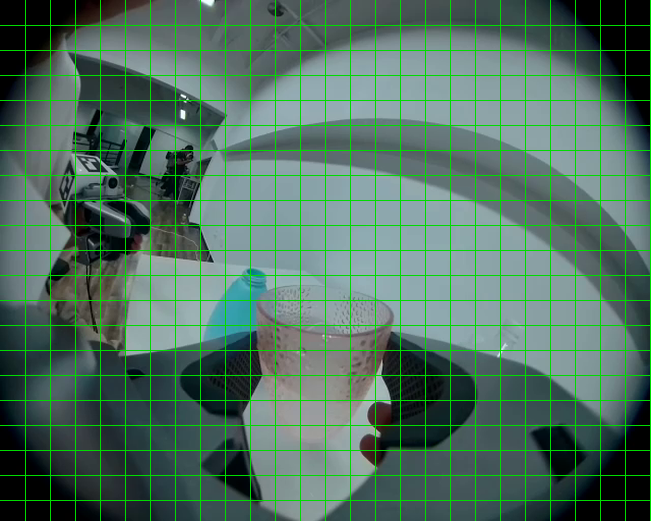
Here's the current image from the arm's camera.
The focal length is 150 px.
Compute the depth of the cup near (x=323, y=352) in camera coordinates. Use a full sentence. The cup near (x=323, y=352) is at a depth of 5.4 centimetres.
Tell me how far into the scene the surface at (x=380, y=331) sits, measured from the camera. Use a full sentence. The z-distance from the camera to the surface at (x=380, y=331) is 6.5 centimetres.
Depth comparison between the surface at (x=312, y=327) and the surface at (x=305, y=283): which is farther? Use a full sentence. In this photo, of the surface at (x=312, y=327) and the surface at (x=305, y=283), the more distant one is the surface at (x=305, y=283).
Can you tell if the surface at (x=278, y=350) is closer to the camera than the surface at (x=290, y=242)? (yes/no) yes
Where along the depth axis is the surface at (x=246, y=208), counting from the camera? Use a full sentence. The z-distance from the camera to the surface at (x=246, y=208) is 126.7 centimetres.
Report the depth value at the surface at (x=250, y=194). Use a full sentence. Relative to the camera, the surface at (x=250, y=194) sits at a depth of 126.7 centimetres.
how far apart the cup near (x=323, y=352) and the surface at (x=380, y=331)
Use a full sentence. Between the cup near (x=323, y=352) and the surface at (x=380, y=331), the distance is 2.8 centimetres.
